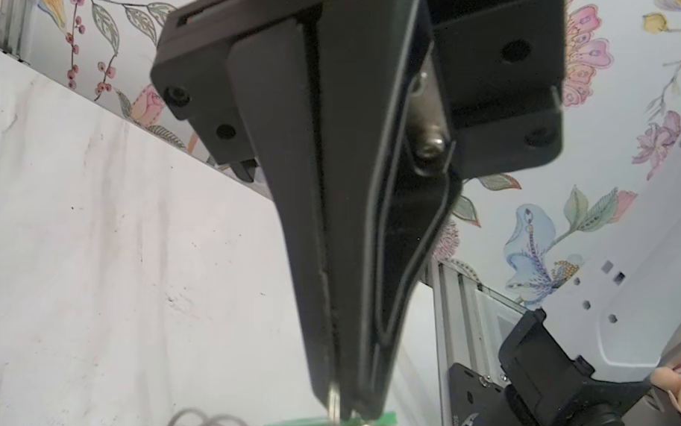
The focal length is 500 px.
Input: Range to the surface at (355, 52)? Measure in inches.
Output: 4.4 inches
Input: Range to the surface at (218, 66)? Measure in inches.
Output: 5.1 inches
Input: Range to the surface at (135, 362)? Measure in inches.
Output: 15.0 inches
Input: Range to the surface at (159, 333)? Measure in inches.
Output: 16.4 inches
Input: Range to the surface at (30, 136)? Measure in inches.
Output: 20.8 inches
